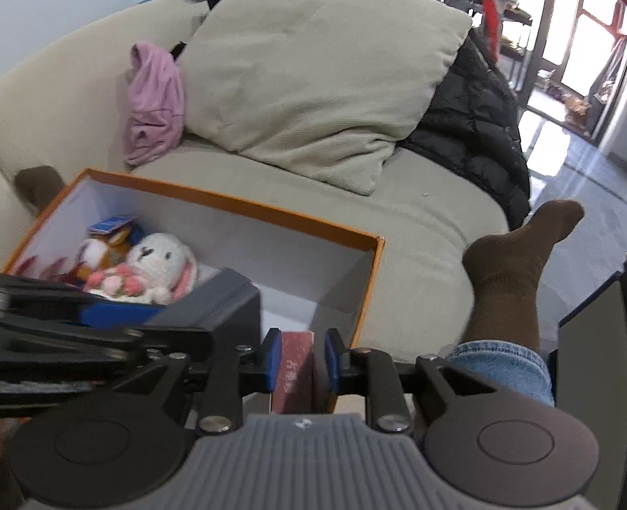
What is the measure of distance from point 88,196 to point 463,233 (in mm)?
450

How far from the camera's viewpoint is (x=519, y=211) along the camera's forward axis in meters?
0.42

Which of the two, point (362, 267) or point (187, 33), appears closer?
point (362, 267)

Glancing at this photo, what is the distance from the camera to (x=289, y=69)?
1.180 feet

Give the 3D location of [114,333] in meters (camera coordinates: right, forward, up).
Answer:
(-0.078, 0.097, -0.030)

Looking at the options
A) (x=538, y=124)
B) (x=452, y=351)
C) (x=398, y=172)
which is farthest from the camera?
(x=538, y=124)

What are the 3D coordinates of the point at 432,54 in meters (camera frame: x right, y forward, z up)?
(0.175, 0.348, 0.295)

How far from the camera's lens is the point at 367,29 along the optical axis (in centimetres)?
34.7

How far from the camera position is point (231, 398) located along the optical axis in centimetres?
6.6

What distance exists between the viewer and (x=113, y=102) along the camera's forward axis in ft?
1.29

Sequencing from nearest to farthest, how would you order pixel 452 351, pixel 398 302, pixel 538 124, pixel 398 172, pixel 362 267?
pixel 362 267
pixel 452 351
pixel 398 302
pixel 398 172
pixel 538 124

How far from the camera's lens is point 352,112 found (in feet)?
1.15

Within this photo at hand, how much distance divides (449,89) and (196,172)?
1.404 feet

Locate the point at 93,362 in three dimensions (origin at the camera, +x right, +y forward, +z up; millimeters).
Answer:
(-69, 72, -33)

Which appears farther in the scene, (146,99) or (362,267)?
(146,99)

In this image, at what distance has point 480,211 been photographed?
39.0 cm

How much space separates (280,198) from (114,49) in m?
0.46

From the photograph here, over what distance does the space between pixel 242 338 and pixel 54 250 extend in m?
0.23

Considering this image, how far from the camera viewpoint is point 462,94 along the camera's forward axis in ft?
1.37

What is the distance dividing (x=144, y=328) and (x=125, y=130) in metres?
0.48

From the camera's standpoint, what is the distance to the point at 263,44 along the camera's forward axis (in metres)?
0.37

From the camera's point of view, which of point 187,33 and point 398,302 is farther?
point 187,33

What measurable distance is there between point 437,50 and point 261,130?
11.55 inches
